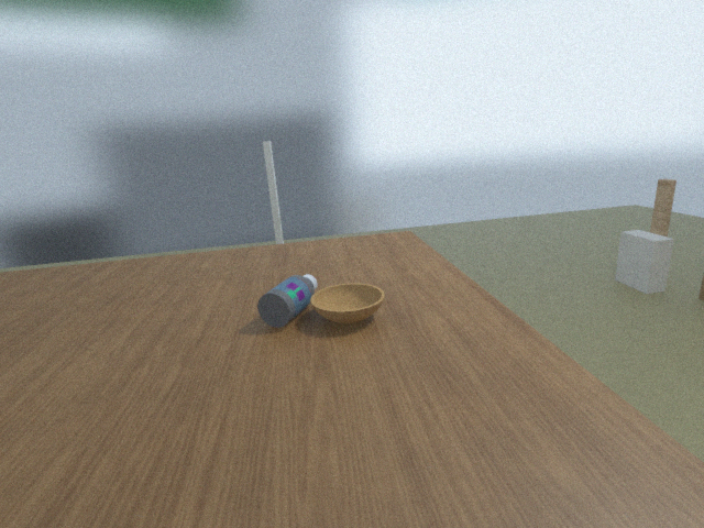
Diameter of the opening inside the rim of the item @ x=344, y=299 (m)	0.098 meters
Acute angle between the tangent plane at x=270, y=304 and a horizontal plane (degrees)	90 degrees
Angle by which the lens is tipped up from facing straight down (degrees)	73 degrees
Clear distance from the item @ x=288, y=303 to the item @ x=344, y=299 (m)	0.011 meters
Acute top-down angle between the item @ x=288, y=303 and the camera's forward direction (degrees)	22 degrees
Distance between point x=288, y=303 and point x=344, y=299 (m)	0.100 meters
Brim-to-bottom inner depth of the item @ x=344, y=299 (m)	0.029 meters
